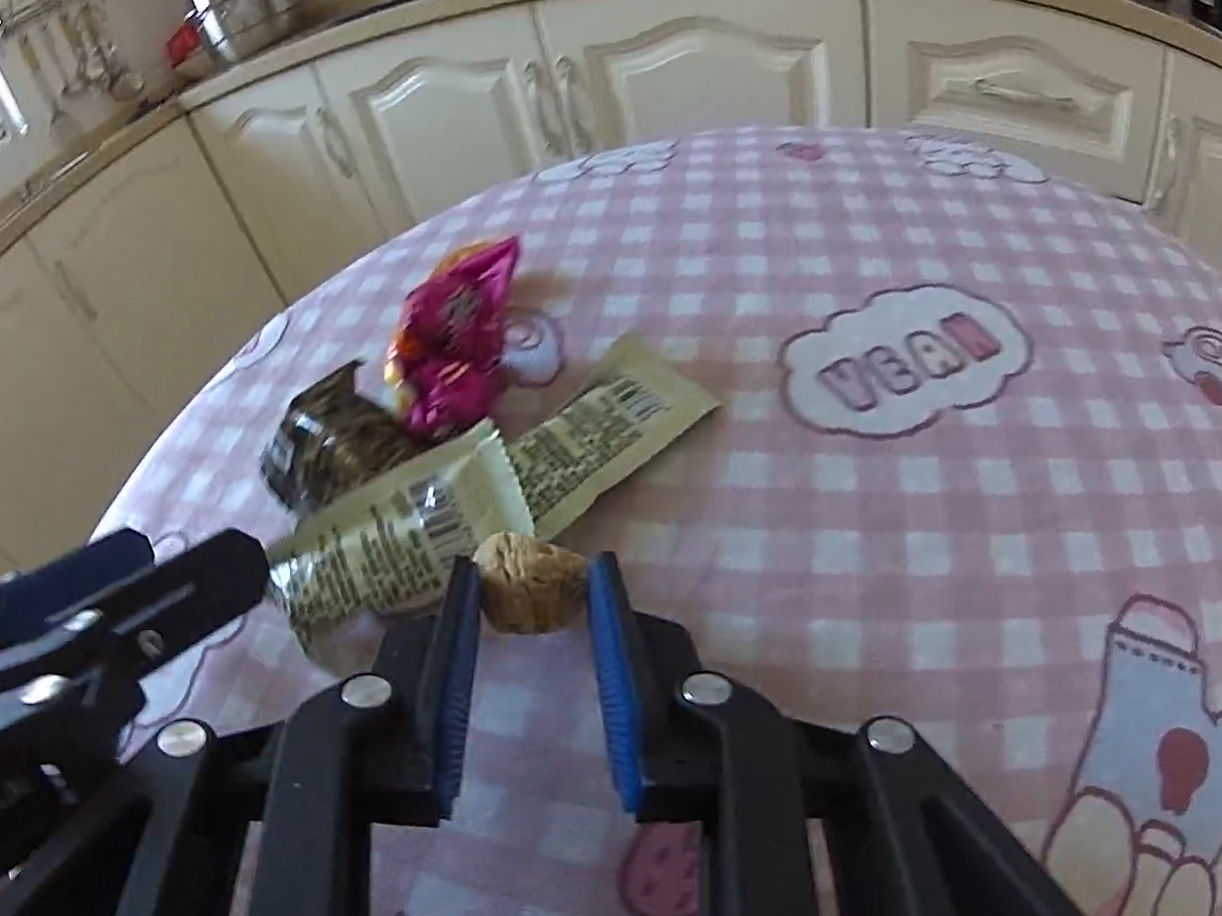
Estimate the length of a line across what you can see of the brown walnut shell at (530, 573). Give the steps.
Physical span ~ 2.2 cm
Opposite edges: (530, 536), (530, 635)
Span in pixels = 635 - 536 = 99 px
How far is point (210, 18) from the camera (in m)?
1.101
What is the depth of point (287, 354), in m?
0.258
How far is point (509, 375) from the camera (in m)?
0.207
